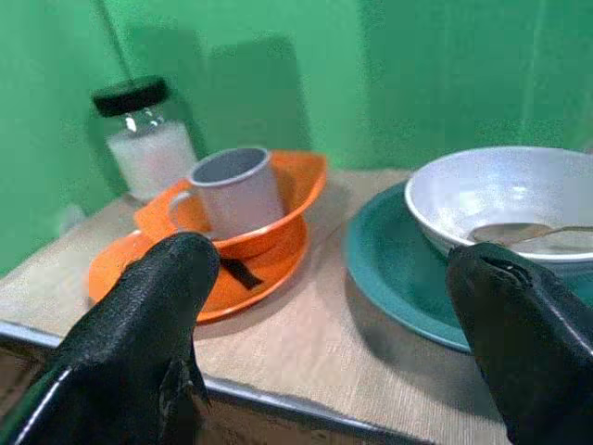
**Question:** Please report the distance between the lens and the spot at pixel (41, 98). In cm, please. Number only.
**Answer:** 44.0

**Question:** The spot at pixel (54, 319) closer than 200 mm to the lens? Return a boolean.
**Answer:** False

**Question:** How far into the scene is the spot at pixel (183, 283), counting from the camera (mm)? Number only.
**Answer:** 79

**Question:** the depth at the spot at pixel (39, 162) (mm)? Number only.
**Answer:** 443

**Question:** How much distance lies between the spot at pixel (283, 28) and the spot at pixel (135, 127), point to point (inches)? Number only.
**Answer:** 8.3

